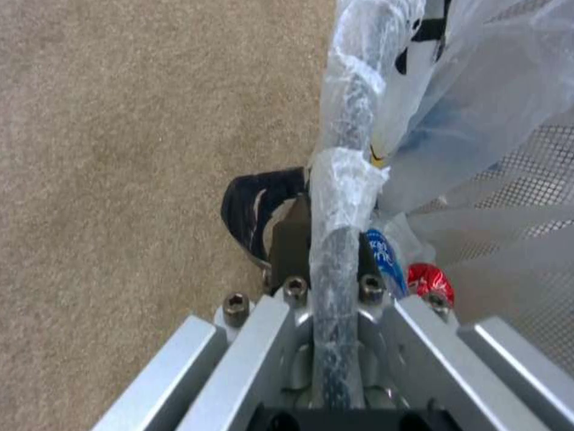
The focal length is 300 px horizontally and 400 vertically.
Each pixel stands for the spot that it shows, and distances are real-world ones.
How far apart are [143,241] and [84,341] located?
8.5cm

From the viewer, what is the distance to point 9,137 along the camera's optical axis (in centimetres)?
29.3

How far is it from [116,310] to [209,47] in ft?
0.819

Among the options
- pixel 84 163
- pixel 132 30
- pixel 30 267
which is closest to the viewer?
pixel 30 267

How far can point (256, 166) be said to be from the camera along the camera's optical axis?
0.347 metres

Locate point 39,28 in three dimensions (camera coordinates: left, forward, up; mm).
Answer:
(272, 322, 154)

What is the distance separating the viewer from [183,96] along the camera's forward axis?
1.132 feet

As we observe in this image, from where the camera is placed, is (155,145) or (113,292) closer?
(113,292)

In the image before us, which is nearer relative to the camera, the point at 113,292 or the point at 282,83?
the point at 113,292

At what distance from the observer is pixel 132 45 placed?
344mm

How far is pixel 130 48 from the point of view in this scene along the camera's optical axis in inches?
13.49

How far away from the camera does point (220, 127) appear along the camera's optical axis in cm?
34.7

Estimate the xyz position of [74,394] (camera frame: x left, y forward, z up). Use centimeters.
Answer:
(19.0, 26.1, -12.0)

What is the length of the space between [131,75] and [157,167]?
9.0cm

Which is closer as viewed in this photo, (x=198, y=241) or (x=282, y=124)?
(x=198, y=241)

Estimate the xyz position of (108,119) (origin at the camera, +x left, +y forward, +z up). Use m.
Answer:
(0.193, 0.319, 0.078)

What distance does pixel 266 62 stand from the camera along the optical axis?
0.380 meters

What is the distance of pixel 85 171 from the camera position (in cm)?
30.2

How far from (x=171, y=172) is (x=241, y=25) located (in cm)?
17.6

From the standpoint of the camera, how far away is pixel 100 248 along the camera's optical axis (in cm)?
28.9

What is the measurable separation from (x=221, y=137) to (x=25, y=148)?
0.194 m

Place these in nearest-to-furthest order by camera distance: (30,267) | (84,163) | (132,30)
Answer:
(30,267) < (84,163) < (132,30)

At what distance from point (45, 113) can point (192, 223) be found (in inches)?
6.83
